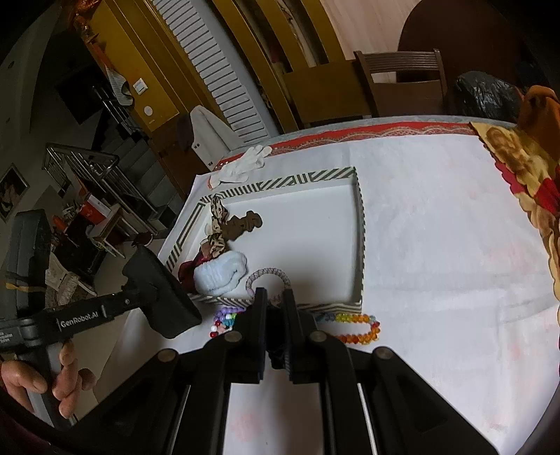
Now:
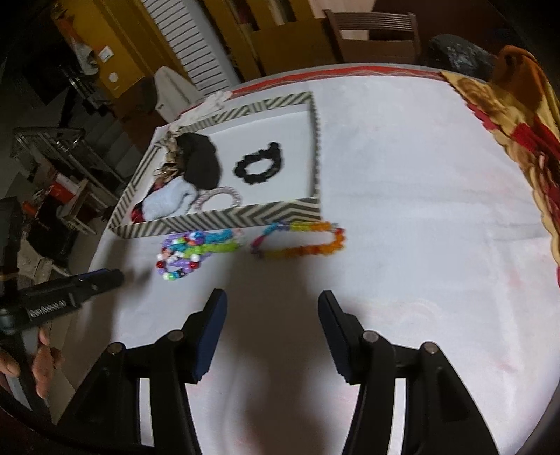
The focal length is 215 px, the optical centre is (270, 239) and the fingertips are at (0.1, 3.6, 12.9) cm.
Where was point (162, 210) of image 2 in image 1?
[213, 283]
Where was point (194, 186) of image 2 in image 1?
[242, 264]
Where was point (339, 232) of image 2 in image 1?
[376, 325]
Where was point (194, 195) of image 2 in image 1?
[242, 273]
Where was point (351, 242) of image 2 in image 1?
[384, 333]
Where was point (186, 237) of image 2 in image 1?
[239, 313]
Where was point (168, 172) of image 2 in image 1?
[216, 247]
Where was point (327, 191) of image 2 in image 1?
[367, 283]
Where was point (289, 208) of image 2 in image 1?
[336, 306]
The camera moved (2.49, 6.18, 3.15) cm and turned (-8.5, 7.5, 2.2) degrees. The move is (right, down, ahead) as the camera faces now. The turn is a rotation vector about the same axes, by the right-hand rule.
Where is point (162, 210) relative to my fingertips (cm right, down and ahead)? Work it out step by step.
In image 1: (213, 283)
Lens distortion: too large to triangulate
Estimated depth ≈ 25.2 cm
Right of the camera ≈ -14.0 cm
Down from the camera ≈ -3.8 cm
Offset = (right, down, depth) - fingertips = (-14.0, -3.8, 25.2) - (0.1, 3.6, 12.9) = (-14.1, -7.4, 12.3) cm
Is that point where the fingertips would close? no
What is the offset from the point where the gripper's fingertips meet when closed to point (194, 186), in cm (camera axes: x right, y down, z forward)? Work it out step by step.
In image 1: (242, 264)
Lens distortion: too large to triangulate
Estimated depth ≈ 25.9 cm
Right of the camera ≈ -9.8 cm
Down from the camera ≈ -6.9 cm
Offset = (right, down, depth) - fingertips = (-9.8, -6.9, 25.9) - (0.1, 3.6, 12.9) = (-9.9, -10.5, 13.0) cm
Is that point where the fingertips would close? no
